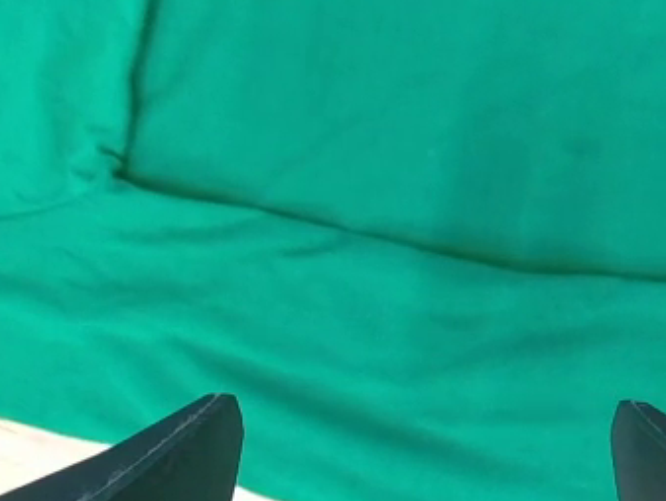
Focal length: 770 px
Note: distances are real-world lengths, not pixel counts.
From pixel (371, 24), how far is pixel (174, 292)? about 129 millimeters
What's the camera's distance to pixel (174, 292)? about 319 millimeters
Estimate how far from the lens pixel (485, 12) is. about 267 millimeters
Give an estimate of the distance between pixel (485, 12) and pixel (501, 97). about 29 millimeters
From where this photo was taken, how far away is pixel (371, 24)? about 282 millimeters
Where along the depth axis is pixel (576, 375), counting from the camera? about 266 millimeters
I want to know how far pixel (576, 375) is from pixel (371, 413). about 80 millimeters
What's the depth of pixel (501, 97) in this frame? about 268 millimeters
